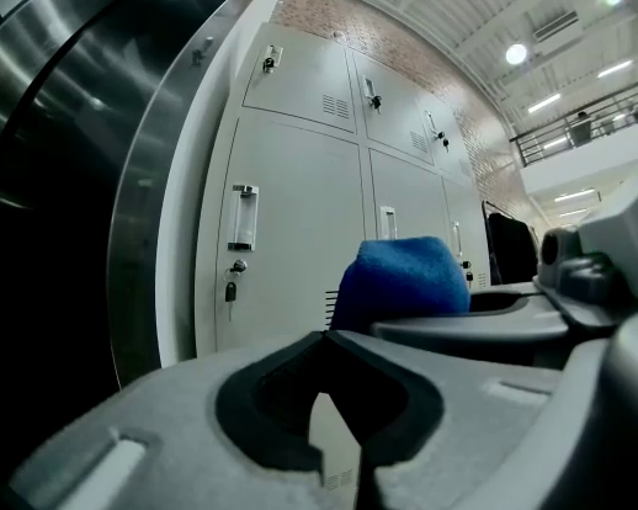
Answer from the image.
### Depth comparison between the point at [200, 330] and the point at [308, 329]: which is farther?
The point at [308, 329].

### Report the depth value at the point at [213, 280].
About 25.3 cm.

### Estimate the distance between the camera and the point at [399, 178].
About 41.5 cm.

